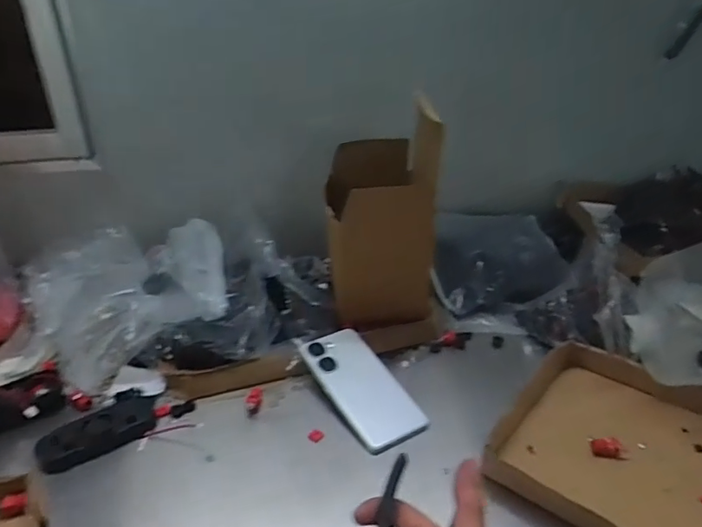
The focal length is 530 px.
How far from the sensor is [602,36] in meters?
1.067

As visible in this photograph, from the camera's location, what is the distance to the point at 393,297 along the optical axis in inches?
27.08

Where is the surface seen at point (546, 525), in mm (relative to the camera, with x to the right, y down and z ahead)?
(163, 219, 443)

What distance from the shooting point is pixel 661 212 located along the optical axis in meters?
0.910

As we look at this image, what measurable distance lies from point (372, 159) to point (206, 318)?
12.63 inches

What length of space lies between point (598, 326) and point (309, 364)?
1.122 feet

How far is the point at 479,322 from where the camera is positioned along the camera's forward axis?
725 millimetres

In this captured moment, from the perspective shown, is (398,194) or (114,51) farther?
(114,51)

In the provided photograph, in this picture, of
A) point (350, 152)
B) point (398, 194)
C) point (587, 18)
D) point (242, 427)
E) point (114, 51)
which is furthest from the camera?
point (587, 18)

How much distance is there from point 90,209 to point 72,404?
1.200 ft

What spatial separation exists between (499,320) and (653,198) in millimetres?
444

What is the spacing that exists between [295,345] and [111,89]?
526mm

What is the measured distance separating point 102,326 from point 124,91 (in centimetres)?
40.9

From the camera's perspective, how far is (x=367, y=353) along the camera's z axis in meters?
0.632

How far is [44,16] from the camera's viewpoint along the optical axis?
67.7 cm

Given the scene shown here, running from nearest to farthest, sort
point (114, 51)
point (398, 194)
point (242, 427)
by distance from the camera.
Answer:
point (242, 427) → point (398, 194) → point (114, 51)

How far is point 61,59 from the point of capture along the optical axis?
70.4 centimetres

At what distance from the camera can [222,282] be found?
637 millimetres

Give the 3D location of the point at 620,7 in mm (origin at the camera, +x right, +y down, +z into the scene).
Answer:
(524, -497, 1028)

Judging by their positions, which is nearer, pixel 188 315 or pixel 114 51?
pixel 188 315

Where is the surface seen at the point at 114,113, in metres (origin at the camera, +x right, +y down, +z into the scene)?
(-0.379, -0.240, 0.851)

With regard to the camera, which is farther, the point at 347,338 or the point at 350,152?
the point at 350,152

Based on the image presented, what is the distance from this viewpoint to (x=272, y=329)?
23.95 inches
